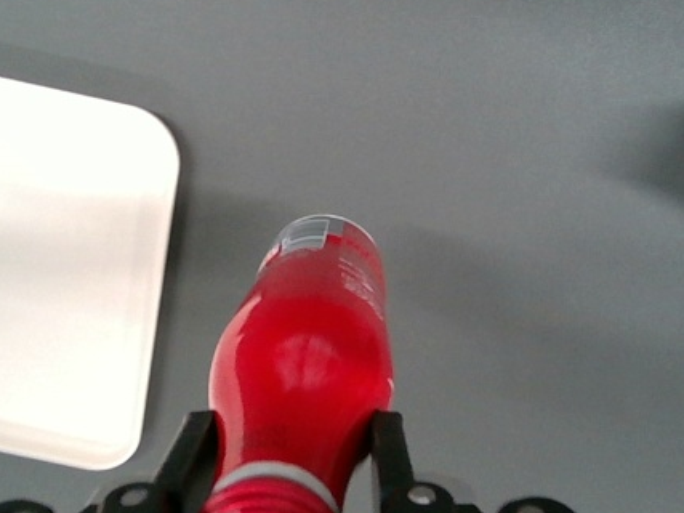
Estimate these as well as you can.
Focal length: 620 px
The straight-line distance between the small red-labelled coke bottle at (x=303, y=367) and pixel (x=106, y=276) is 304 mm.
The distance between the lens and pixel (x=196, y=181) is 396 mm.
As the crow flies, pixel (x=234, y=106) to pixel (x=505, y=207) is 185 mm.
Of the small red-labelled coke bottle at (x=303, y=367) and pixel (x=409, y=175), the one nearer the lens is the small red-labelled coke bottle at (x=303, y=367).
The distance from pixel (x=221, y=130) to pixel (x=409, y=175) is 123 mm.
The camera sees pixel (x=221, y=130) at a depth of 386 mm.
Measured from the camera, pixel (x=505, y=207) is 403 mm away.
